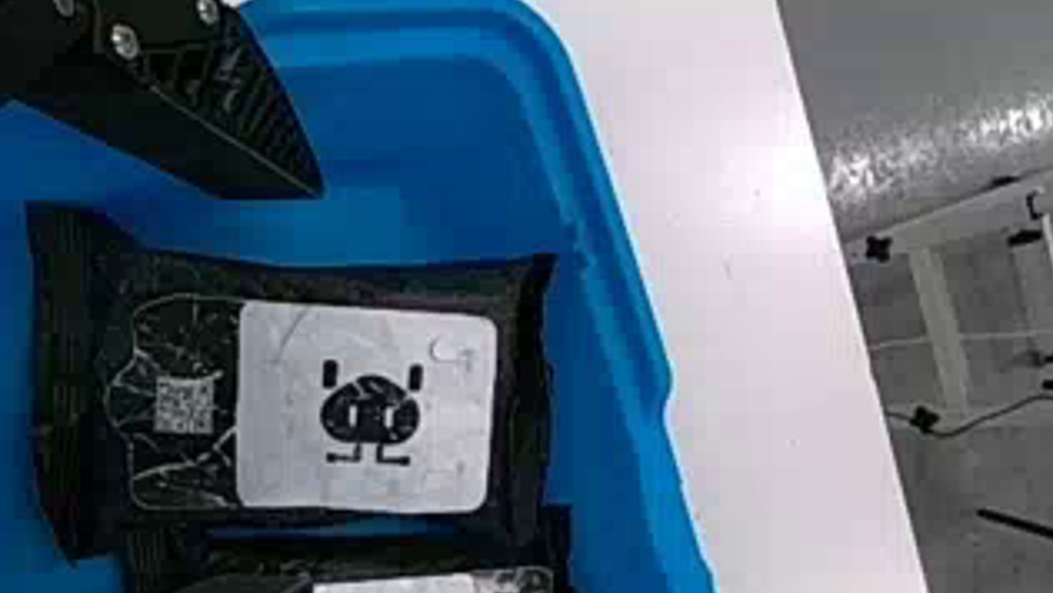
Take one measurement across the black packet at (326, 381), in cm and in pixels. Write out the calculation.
True span ≈ 12.9 cm
Edges: (38, 381), (548, 381)
Span in pixels = 548 - 38 = 510 px
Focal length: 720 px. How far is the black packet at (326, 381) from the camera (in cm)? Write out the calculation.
Distance = focal length * true span / span in pixels = 720 * 12.9 / 510 = 18.2 cm
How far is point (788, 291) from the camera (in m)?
0.341
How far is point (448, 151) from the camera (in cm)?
22.6
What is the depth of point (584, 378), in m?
0.214
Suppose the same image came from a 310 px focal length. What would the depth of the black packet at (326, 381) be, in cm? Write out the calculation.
Distance = focal length * true span / span in pixels = 310 * 12.9 / 510 = 7.8 cm
